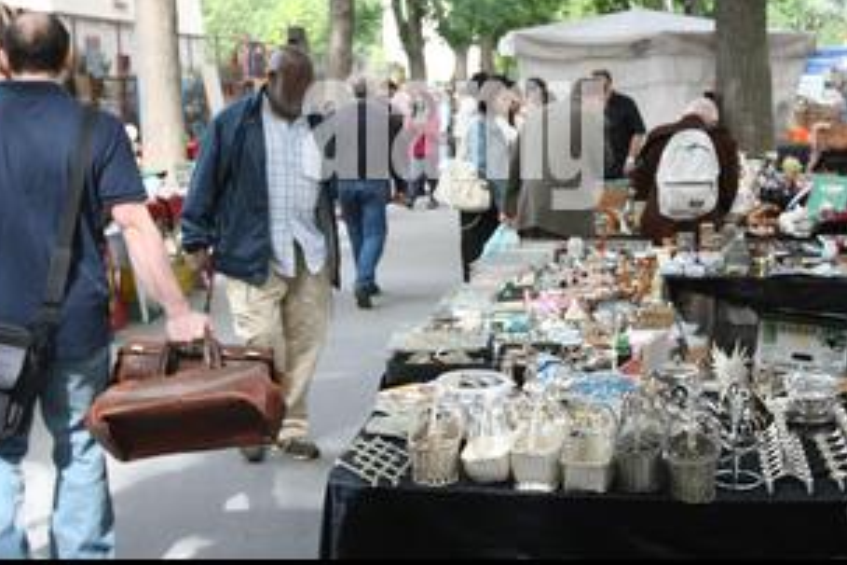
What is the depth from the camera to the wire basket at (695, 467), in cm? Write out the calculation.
Edge pixels: (693, 431), (693, 503)
True size across the view: about 16.5 cm
Size in pixels = 503 - 431 = 72 px
Focal length: about 1200 px
Depth = focal length * true size / size in pixels = 1200 * 16.5 / 72 = 275.0 cm
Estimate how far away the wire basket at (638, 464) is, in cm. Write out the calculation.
Edge pixels: (632, 440), (632, 494)
True size across the view: about 12.6 cm
Size in pixels = 494 - 440 = 54 px
Depth = focal length * true size / size in pixels = 1200 * 12.6 / 54 = 280.0 cm
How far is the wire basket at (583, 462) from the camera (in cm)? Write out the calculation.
Edge pixels: (587, 432), (587, 492)
True size across the view: about 14.0 cm
Size in pixels = 492 - 432 = 60 px
Depth = focal length * true size / size in pixels = 1200 * 14.0 / 60 = 280.0 cm
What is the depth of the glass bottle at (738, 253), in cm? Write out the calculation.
Edge pixels: (735, 226), (738, 275)
True size across the view: about 23.5 cm
Size in pixels = sqrt((738 - 735)^2 + (275 - 226)^2) = 49 px
Depth = focal length * true size / size in pixels = 1200 * 23.5 / 49 = 575.5 cm
